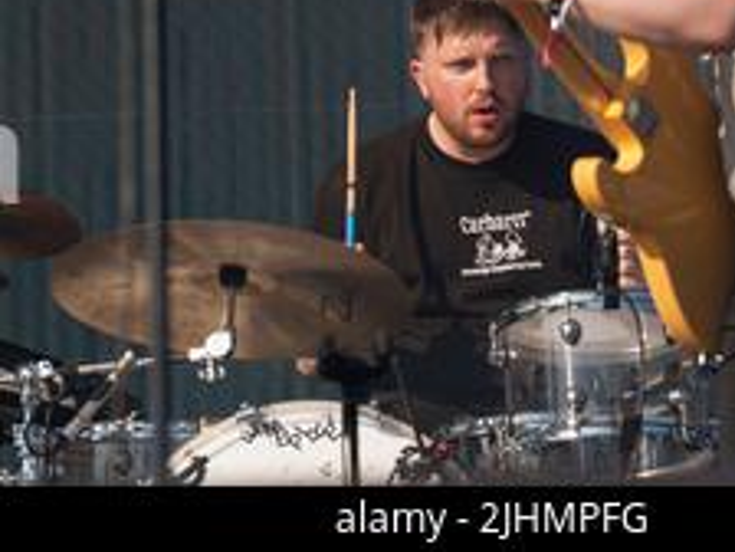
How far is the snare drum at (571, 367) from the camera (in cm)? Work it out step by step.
Edges: (488, 356), (676, 356)
Real span ≈ 34.8 cm
Span in the image = 676 − 488 = 188 px
Focal length ≈ 6750 px
Distance from the camera = focal length × real span / span in the image = 6750 × 34.8 / 188 = 1249.5 cm
